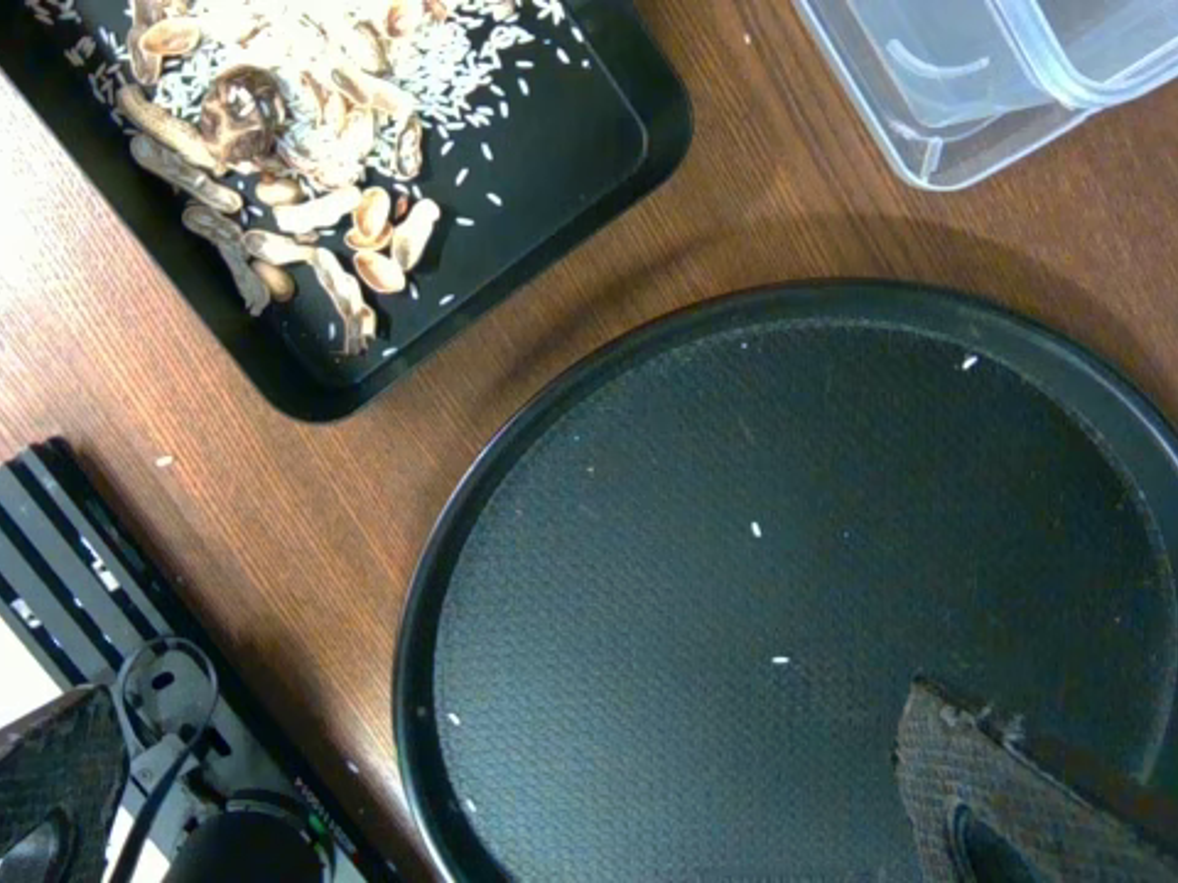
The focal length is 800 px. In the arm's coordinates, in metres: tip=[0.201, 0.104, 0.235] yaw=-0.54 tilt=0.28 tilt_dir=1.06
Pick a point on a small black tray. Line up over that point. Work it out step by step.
Small black tray: pixel (590, 145)
Where the gripper would land: (524, 425)
Offset right in the picture ~ 0.025 m
Offset up in the picture ~ 0.113 m
Picture right, in the arm's axes = (cos(yaw), sin(yaw)) = (cos(-0.54), sin(-0.54)) = (0.858, -0.514)
Picture up, in the arm's axes = (-sin(yaw), cos(yaw)) = (0.514, 0.858)
Move = offset right * picture right + offset up * picture up = 0.025 * (0.858, -0.514) + 0.113 * (0.514, 0.858) = (0.080, 0.084) m
Target = tip + move = (0.201, 0.104) + (0.080, 0.084) = (0.281, 0.188) m
Distance to move = sqrt(0.080**2 + 0.084**2) = 0.116 m
Lined up already (within 0.02 m)? 0.116 >= 0.02, so no
